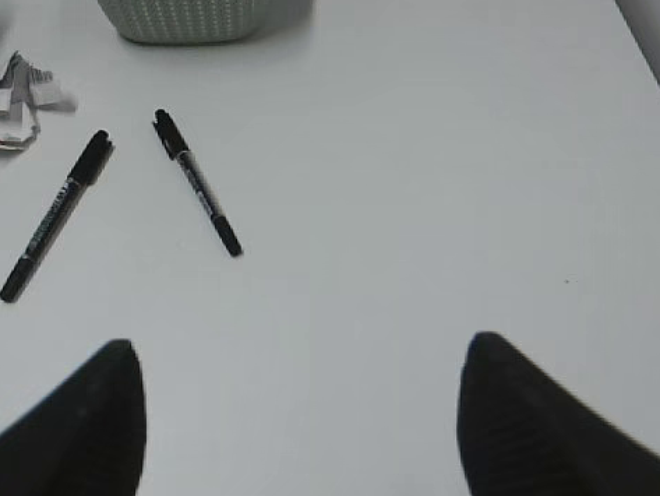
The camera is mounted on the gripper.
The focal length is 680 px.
- What is the depth value of the spot at column 484, row 488, in meters?
- 0.11 m
- Distance from the spot at column 443, row 254 to the spot at column 109, row 194, in meters?
- 0.22 m
- What's the camera depth reading for the spot at column 595, row 365, in meters?
- 0.37 m
- Estimate depth: the spot at column 226, row 456. Use meters.
- 0.34 m
- checking depth order, the spot at column 570, row 464 or the spot at column 443, row 254 nearer the camera?
- the spot at column 570, row 464
- How far into the scene is the spot at column 417, row 127, counting from the camera, in meters?
- 0.48 m
- How much is the distance from the spot at column 570, row 464 to the spot at column 226, row 456, in meters?
- 0.28 m
